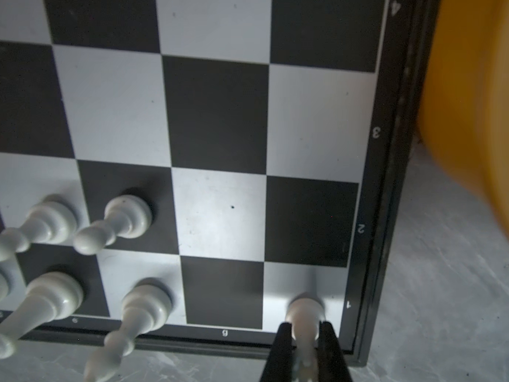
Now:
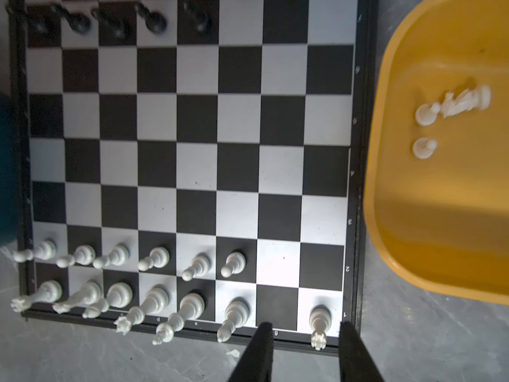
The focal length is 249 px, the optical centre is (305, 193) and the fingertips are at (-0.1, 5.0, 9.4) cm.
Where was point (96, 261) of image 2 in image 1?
out of view
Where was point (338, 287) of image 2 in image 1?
[340, 260]
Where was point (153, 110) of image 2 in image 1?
out of view
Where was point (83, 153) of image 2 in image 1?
out of view
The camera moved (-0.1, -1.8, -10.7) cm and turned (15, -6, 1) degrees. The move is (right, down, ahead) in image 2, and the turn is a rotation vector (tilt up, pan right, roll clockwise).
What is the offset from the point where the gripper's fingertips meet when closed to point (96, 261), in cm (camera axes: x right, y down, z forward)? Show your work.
Same point in image 1: out of view, so can't triangulate
Estimated depth ≈ 19.8 cm
Right of the camera ≈ -16.6 cm
Down from the camera ≈ 5.1 cm
Offset = (right, down, depth) − fingertips = (-16.6, 5.1, 19.8) − (-0.1, 5.0, 9.4) = (-16.5, 0.1, 10.4) cm
Would closing now pinch that exact spot? no
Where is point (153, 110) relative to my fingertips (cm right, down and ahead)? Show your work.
Same point in image 1: out of view, so can't triangulate
Estimated depth ≈ 20.8 cm
Right of the camera ≈ -12.7 cm
Down from the camera ≈ -6.5 cm
Offset = (right, down, depth) − fingertips = (-12.7, -6.5, 20.8) − (-0.1, 5.0, 9.4) = (-12.6, -11.5, 11.4) cm
Would closing now pinch that exact spot? no
